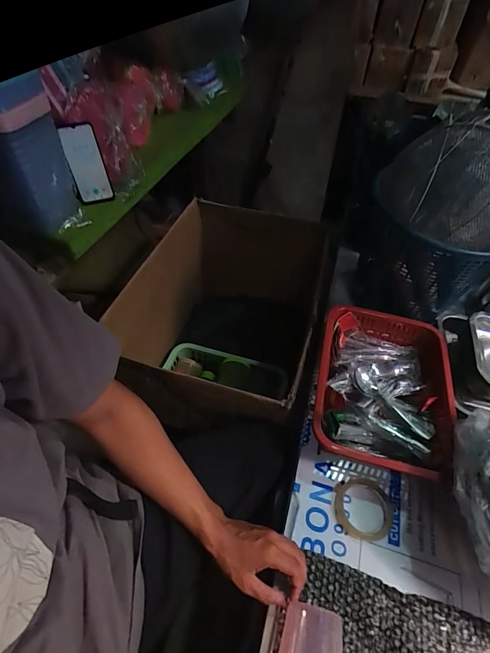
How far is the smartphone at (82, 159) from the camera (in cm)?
69.9
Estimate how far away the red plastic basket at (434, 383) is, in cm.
69.9
